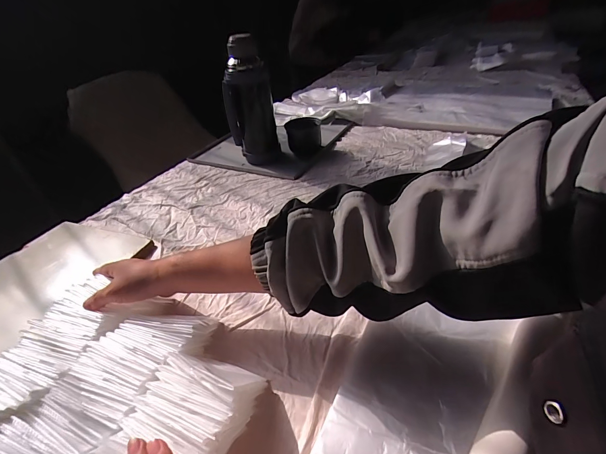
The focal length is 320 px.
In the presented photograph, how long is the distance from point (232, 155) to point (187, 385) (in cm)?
64.2

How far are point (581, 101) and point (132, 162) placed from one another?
162.0cm

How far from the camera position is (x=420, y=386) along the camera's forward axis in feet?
1.040

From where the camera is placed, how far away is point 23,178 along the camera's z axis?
4.313 feet

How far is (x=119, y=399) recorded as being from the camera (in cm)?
29.6

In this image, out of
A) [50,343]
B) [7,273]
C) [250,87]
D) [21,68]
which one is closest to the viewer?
[50,343]

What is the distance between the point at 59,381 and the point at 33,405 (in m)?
0.025

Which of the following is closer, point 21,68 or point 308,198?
point 308,198

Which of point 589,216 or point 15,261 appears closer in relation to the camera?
point 589,216

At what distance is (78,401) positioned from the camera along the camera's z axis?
0.296 m

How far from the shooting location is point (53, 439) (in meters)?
0.271

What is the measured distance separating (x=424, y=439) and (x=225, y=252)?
25.6cm

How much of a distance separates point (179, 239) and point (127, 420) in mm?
329

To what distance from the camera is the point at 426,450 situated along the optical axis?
0.269 m

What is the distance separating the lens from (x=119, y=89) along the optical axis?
1.204 metres

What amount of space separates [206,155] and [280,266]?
0.656 meters

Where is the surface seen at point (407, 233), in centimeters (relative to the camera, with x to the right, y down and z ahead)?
(7.9, 0.5, 23.8)

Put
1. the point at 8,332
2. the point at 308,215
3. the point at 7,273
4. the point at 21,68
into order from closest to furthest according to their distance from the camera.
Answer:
the point at 308,215 < the point at 8,332 < the point at 7,273 < the point at 21,68

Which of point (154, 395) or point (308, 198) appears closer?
point (154, 395)

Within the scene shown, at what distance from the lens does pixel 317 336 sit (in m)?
0.381

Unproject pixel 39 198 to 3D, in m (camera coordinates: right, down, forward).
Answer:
(-1.150, -0.126, 1.378)

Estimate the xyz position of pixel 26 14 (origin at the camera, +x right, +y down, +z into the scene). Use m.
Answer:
(-0.916, -0.704, 1.045)

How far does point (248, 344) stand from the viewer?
381 millimetres
